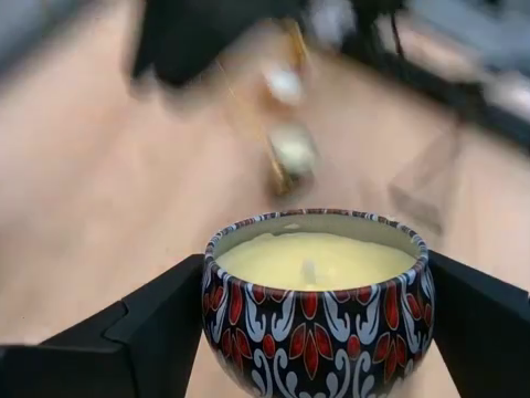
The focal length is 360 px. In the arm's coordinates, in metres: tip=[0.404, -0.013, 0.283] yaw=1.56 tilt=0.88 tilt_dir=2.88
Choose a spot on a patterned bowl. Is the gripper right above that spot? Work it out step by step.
Patterned bowl: pixel (305, 344)
Where the gripper would land: (307, 264)
Gap right in the image ≈ -0.012 m
Gap up in the image ≈ -0.026 m
Image right, in the arm's axes = (cos(yaw), sin(yaw)) = (cos(1.56), sin(1.56)) = (0.011, 1.000)
Image up, in the arm's axes = (-sin(yaw), cos(yaw)) = (-1.000, 0.011)
Move = gap right × image right + gap up × image up = -0.012 × (0.011, 1.000) + (-0.026) × (-1.000, 0.011) = (0.026, -0.012) m
Target = tip + move = (0.404, -0.013) + (0.026, -0.012) = (0.430, -0.025) m
Distance to move = √(0.026² + (-0.012)²) = 0.029 m
Lined up (within 0.02 m)? 0.029 ≥ 0.02, so no
